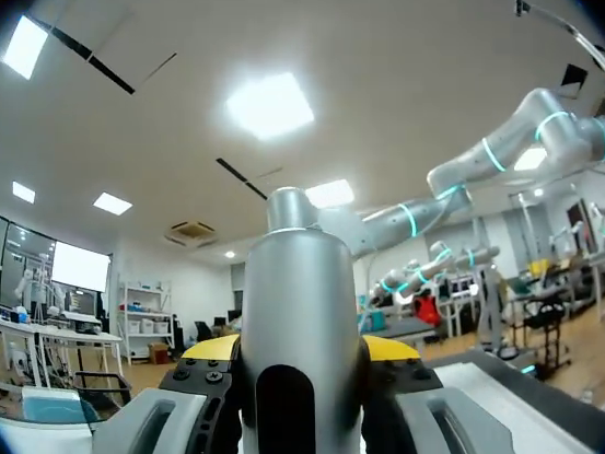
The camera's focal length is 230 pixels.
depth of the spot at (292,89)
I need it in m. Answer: The z-distance from the camera to the spot at (292,89) is 1.67 metres.
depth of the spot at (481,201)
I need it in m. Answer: The z-distance from the camera to the spot at (481,201) is 3.74 metres.
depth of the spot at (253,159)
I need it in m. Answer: The z-distance from the camera to the spot at (253,159) is 2.55 metres.
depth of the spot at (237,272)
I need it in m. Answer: The z-distance from the camera to the spot at (237,272) is 6.06 metres.
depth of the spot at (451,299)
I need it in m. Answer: The z-distance from the camera to the spot at (451,299) is 3.85 metres.
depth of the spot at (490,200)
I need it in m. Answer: The z-distance from the camera to the spot at (490,200) is 3.68 metres.
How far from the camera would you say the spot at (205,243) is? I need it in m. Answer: From the viewpoint of this photo, the spot at (205,243) is 4.76 metres away.
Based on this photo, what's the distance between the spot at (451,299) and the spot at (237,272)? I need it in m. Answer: The distance from the spot at (451,299) to the spot at (237,272) is 5.28 metres.
